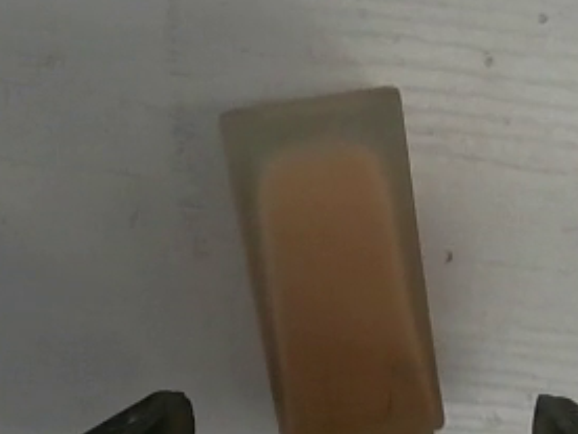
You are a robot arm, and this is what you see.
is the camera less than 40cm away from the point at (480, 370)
Yes
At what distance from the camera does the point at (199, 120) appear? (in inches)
6.9in
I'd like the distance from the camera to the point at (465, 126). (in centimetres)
17.5cm
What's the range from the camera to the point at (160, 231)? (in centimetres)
17.8cm
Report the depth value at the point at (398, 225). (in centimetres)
15.3cm
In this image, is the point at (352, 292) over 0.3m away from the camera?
No
